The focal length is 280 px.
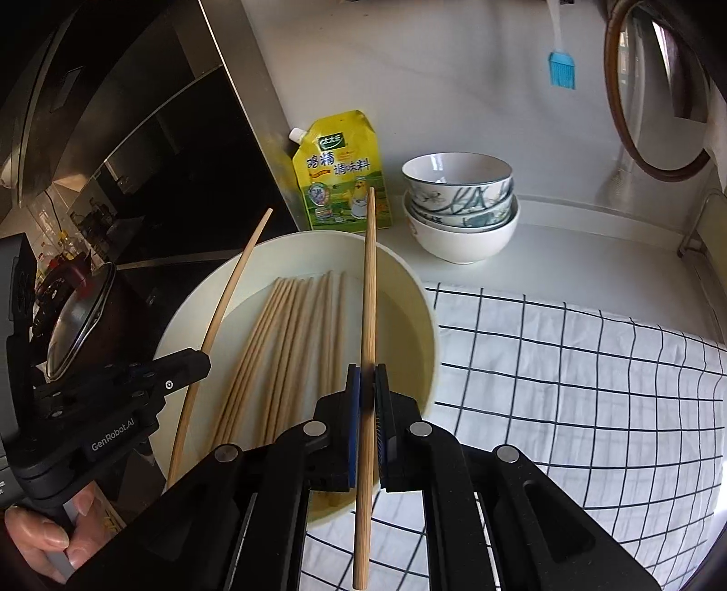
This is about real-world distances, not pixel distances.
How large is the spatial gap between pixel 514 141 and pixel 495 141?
0.085ft

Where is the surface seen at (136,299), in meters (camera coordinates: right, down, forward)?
(-0.321, -0.015, 0.293)

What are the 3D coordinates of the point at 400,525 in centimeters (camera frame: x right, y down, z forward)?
(2.9, 17.6, 17.8)

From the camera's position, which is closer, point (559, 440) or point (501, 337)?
point (559, 440)

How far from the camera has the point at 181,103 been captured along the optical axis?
8.81 inches

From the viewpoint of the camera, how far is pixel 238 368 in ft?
0.886

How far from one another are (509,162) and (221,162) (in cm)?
38.1

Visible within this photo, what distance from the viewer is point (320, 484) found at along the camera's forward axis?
66 millimetres

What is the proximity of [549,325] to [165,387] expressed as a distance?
0.323 m

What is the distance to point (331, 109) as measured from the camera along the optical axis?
29.7cm

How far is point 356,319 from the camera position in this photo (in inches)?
11.02

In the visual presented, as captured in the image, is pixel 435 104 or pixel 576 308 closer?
pixel 576 308

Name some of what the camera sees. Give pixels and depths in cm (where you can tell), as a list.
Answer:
- yellow seasoning pouch [341, 173]: 35.6 cm
- large white bowl [419, 292]: 21.5 cm
- lidded pan [77, 318]
- checked cloth [568, 387]: 20.9 cm

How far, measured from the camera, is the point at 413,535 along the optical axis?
0.170 m

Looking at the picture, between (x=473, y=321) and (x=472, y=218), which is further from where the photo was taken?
(x=473, y=321)

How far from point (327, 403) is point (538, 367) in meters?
0.225

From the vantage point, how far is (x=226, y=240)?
42.6 cm

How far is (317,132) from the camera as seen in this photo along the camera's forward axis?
1.062ft
